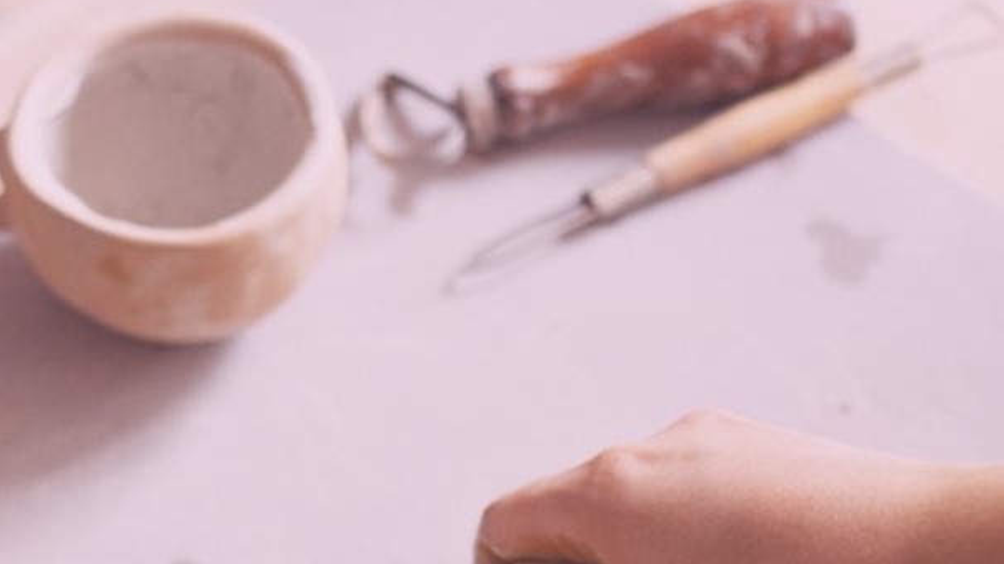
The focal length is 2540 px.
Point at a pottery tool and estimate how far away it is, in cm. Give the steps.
Pixel: (615, 77)
Edges: (360, 137), (849, 22)
Apparent size = sqrt((849 - 360)**2 + (137 - 22)**2) = 502 px
True size ~ 16.3 cm
Distance = focal length * true size / apparent size = 2540 * 16.3 / 502 = 82.5 cm
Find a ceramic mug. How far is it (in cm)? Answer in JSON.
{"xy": [164, 177], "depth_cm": 80.3}
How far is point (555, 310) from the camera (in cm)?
79.8
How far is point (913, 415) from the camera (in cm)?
77.4
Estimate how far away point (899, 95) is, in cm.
85.0
